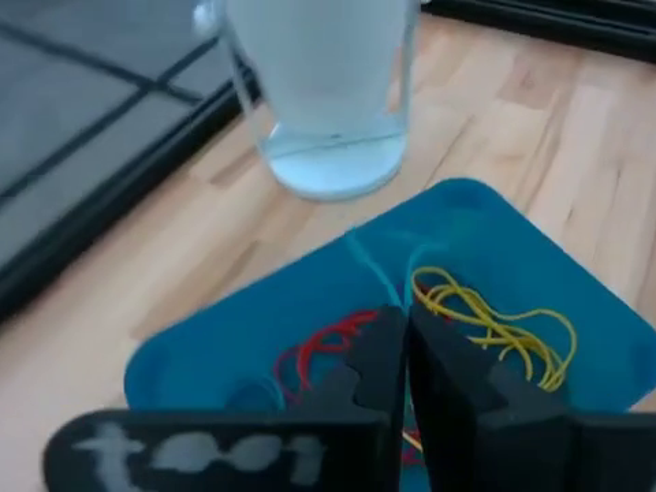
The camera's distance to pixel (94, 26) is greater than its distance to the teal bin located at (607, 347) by 1833 millimetres.
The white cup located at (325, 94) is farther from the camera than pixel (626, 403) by 97 millimetres.
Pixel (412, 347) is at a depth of 90 millimetres.
